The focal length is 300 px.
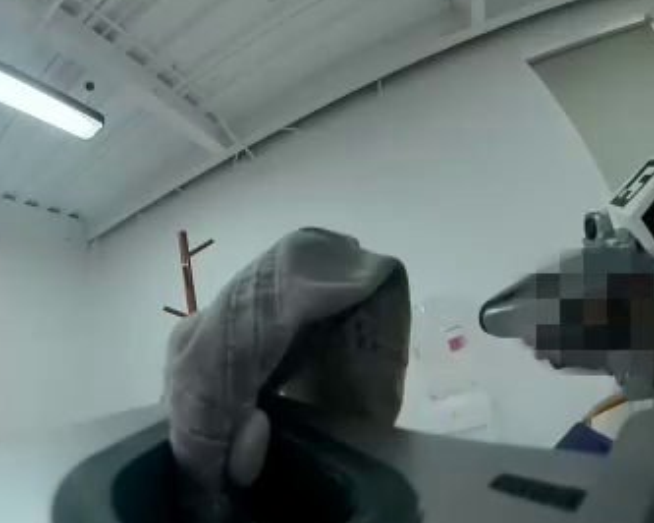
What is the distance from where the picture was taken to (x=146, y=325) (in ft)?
6.979

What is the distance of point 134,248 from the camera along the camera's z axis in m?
2.343

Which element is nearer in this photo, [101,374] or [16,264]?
[16,264]

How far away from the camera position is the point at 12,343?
4.829 ft

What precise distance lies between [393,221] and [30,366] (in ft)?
9.833

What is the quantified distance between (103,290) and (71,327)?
0.494m

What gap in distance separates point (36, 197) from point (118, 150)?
1.047 m

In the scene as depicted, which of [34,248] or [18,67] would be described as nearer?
[18,67]

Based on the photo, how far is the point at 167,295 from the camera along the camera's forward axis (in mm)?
2123

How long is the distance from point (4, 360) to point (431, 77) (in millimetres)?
3854

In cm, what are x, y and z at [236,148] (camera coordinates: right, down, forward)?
(-62.4, -83.8, 201.6)

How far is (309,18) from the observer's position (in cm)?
144.6

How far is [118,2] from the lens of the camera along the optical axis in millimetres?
880

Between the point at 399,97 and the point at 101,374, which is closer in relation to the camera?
the point at 399,97

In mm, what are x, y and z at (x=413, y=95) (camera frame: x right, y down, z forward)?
(625, -1076, 1896)

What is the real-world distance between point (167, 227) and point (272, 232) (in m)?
1.023

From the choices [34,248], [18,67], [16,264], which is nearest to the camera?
[18,67]

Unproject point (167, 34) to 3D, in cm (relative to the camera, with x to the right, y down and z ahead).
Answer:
(-74.9, -123.3, 117.2)

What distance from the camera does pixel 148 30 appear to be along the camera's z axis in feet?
3.596

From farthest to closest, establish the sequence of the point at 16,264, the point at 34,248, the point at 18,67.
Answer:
1. the point at 34,248
2. the point at 16,264
3. the point at 18,67

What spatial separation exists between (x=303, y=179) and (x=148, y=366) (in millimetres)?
1919

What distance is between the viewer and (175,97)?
59.98 inches

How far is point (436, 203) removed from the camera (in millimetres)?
1736
